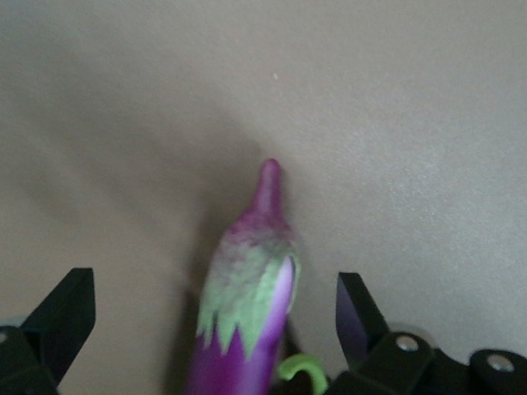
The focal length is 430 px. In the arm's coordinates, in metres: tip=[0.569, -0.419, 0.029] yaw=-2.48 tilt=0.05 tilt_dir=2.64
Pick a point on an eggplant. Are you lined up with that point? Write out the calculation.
Eggplant: pixel (245, 310)
Spot straight below the gripper: (217, 287)
Gap right in the image ≈ 0.011 m
Gap up in the image ≈ -0.006 m
Image right, in the arm's axes = (cos(yaw), sin(yaw)) = (cos(-2.48), sin(-2.48)) = (-0.789, -0.614)
Image up, in the arm's axes = (-sin(yaw), cos(yaw)) = (0.614, -0.789)
Move = gap right * image right + gap up * image up = 0.011 * (-0.789, -0.614) + (-0.006) * (0.614, -0.789) = (-0.012, -0.002) m
Target = tip + move = (0.569, -0.419) + (-0.012, -0.002) = (0.557, -0.421) m
Distance to move = sqrt((-0.012)^2 + (-0.002)^2) = 0.012 m
Lined up (within 0.02 m)? 0.012 < 0.02, so yes
